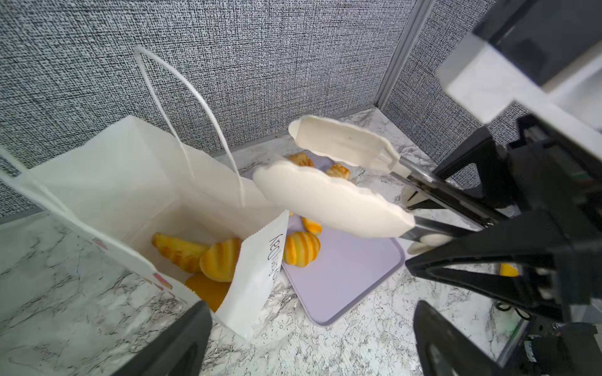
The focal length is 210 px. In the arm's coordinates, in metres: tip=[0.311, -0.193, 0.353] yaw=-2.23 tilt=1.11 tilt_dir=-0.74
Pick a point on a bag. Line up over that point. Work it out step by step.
Bag: at (132, 185)
Spot straight below the gripper: (273, 347)
Offset right in the picture ≈ -0.210 m
Offset up in the picture ≈ 0.159 m
Picture right, in the arm's axes = (cos(yaw), sin(yaw)) = (cos(-2.23), sin(-2.23)) = (-0.612, -0.790)
Picture up, in the arm's axes = (-sin(yaw), cos(yaw)) = (0.790, -0.612)
Move = offset right · picture right + offset up · picture up = -0.210 · (-0.612, -0.790) + 0.159 · (0.790, -0.612) = (0.254, 0.069) m
Target = tip + move = (0.311, -0.193) + (0.254, 0.069) = (0.565, -0.124) m
Length of the move = √(0.254² + 0.069²) = 0.263 m
Lined up already (within 0.02 m)? 0.263 ≥ 0.02, so no
